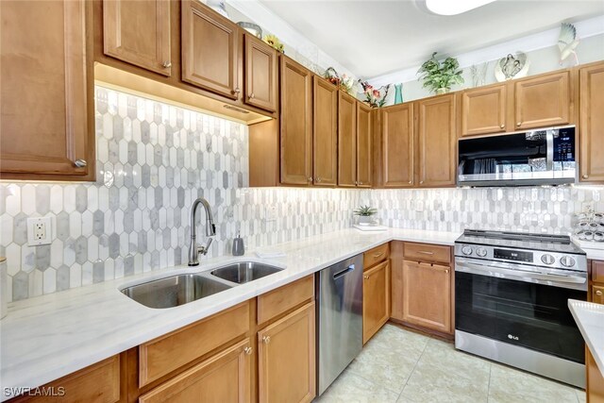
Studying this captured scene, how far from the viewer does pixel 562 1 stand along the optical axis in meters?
2.15

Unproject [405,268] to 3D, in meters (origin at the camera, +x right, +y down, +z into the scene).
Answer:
(1.05, 0.68, 2.73)

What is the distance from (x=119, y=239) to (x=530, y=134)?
3.22m

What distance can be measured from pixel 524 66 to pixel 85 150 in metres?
3.58

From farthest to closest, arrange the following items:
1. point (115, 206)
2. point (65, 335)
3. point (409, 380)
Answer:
1. point (409, 380)
2. point (115, 206)
3. point (65, 335)

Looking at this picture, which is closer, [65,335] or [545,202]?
[65,335]

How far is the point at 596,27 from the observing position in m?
2.38

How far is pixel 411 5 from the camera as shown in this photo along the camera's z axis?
86.5 inches

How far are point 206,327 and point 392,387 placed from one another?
159 cm

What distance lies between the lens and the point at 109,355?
0.80 meters

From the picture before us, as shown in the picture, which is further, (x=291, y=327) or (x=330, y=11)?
(x=330, y=11)

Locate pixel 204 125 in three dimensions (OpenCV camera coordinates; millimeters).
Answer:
(-668, -516, 1847)

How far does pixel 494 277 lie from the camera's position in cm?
224

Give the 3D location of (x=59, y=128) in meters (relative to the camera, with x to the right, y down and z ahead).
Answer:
(-0.86, -0.26, 0.96)

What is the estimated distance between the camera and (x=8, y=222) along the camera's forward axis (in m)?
1.12

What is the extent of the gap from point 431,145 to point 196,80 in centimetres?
246

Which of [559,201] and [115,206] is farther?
[559,201]

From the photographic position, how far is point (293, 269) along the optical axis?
162 cm

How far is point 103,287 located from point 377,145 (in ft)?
9.55

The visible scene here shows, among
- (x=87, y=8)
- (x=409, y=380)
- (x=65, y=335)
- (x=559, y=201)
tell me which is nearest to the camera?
(x=65, y=335)

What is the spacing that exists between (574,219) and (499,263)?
0.99 meters

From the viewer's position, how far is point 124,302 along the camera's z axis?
3.68 feet

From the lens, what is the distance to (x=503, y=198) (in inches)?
110
